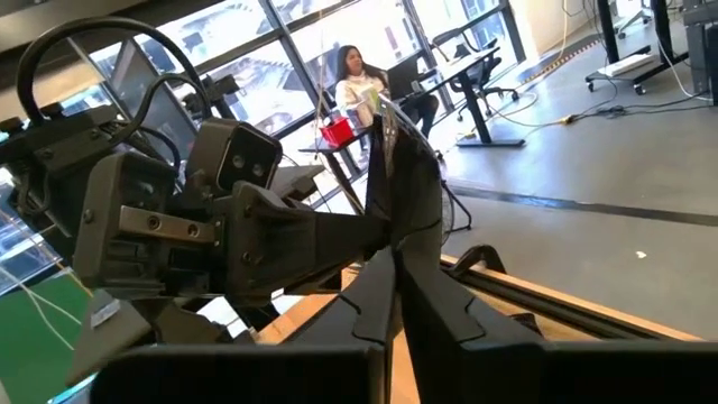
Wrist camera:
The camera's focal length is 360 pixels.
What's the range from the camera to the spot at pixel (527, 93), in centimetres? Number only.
395.5
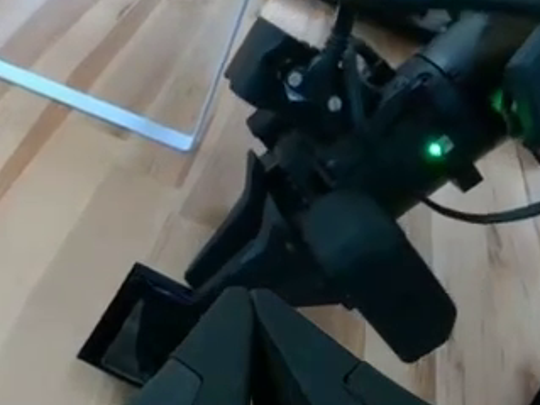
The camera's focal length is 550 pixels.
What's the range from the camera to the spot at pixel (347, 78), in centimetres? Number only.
22.8
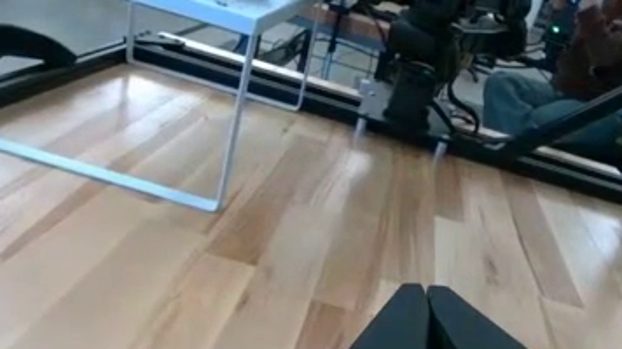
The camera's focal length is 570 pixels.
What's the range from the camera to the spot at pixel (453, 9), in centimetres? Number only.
52.8
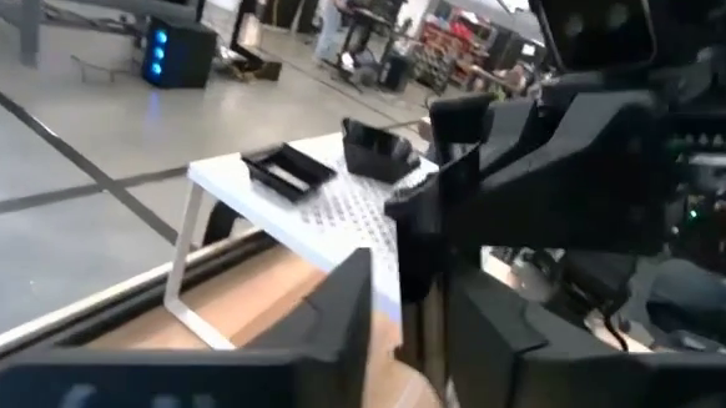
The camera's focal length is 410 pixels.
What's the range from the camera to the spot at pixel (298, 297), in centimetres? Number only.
46.1
